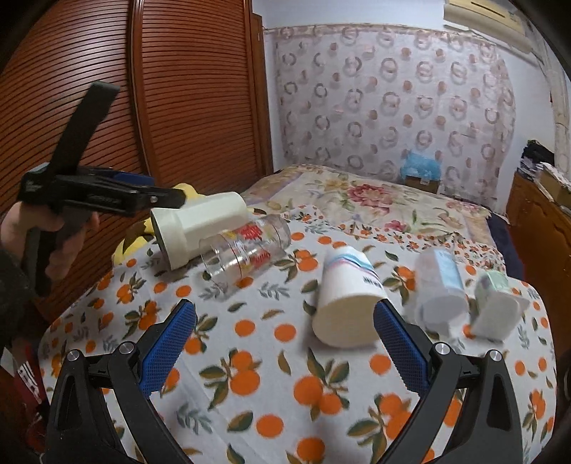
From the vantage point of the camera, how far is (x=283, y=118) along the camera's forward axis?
6.688ft

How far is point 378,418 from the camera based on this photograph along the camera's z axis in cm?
12.0

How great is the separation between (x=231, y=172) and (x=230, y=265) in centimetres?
102.0

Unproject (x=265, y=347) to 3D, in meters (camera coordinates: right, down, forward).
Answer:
(-0.018, 0.101, 0.190)

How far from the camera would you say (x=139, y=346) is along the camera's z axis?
0.067 m

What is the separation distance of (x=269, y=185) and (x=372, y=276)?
1001mm

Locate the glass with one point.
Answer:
(246, 246)

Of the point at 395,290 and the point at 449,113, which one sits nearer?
the point at 395,290

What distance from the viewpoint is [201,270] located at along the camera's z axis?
11.30 inches

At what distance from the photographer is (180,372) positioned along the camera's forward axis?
164 mm

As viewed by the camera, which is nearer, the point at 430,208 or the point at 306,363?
the point at 306,363

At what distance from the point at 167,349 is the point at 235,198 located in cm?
26.5

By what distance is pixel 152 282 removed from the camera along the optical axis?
10.54 inches

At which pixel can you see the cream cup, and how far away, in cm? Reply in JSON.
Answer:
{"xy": [203, 228], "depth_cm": 27.7}

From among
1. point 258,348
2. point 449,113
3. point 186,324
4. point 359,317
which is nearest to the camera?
point 186,324

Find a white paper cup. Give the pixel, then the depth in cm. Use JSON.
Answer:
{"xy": [348, 303], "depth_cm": 15.4}

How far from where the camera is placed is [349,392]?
145 millimetres

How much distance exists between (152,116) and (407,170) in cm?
188.0

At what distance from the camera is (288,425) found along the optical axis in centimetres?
12.6

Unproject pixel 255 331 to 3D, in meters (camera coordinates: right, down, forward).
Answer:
(-0.029, 0.091, 0.206)
